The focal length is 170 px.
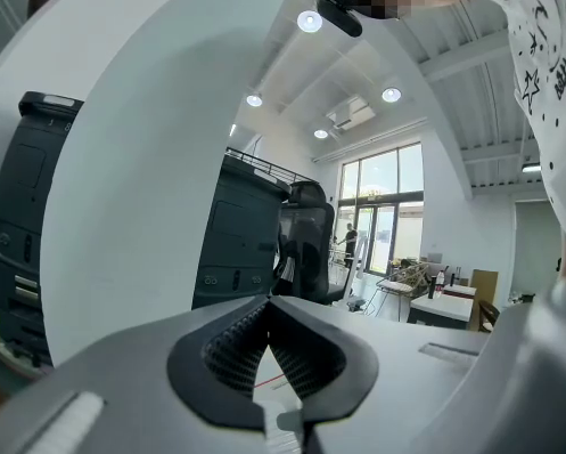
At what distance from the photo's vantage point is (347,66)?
3.381 metres

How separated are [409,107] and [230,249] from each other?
241.22 inches

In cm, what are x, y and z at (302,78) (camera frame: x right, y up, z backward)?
(67.9, 453.3, -416.8)

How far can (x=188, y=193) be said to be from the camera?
0.182m

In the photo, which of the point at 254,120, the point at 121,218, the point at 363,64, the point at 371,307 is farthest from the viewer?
the point at 254,120

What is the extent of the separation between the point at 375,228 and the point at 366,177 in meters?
1.883

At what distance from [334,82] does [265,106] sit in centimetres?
275.4

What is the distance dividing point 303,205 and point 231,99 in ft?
2.988

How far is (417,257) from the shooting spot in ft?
13.680

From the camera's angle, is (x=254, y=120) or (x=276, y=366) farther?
(x=254, y=120)

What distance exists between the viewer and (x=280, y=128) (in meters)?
6.063

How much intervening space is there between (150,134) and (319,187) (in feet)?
3.314

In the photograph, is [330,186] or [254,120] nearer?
[254,120]

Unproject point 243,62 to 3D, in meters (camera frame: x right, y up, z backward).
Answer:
(-0.059, 0.258, -0.196)

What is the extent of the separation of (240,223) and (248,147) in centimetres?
632.6

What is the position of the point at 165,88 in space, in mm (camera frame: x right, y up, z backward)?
(-147, 174, -148)

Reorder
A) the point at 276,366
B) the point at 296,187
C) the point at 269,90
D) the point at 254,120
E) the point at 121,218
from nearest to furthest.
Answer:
1. the point at 121,218
2. the point at 276,366
3. the point at 296,187
4. the point at 269,90
5. the point at 254,120

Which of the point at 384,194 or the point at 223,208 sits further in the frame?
the point at 384,194

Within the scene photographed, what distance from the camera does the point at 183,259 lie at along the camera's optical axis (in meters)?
0.185

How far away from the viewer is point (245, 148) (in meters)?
6.141

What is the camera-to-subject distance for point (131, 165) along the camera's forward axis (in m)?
0.144

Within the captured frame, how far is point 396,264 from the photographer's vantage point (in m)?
4.593

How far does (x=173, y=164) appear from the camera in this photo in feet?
0.554
